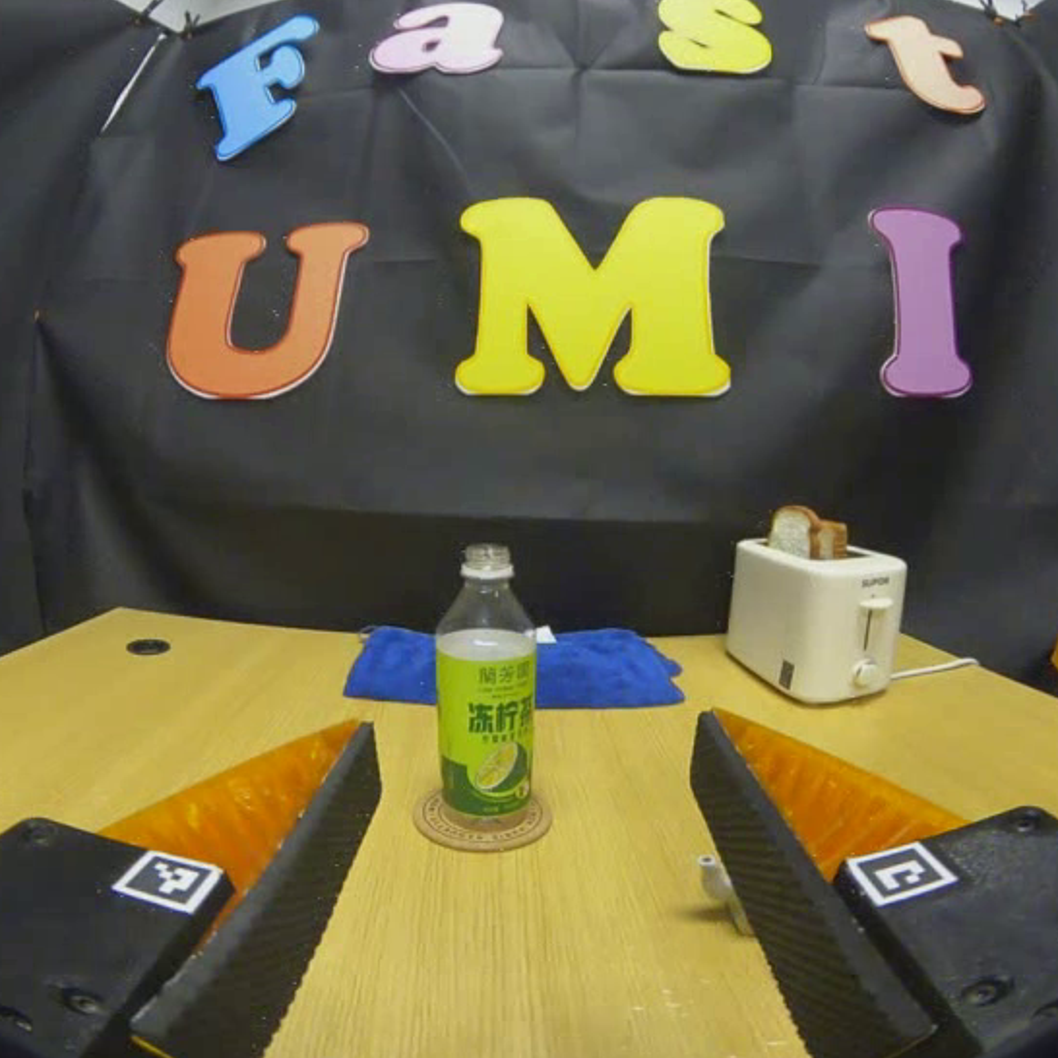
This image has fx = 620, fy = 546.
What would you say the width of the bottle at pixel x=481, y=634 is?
Looks like 2.0 inches.
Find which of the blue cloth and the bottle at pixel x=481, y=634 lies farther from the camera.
It would be the blue cloth.
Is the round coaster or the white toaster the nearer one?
Pretty sure it's the round coaster.
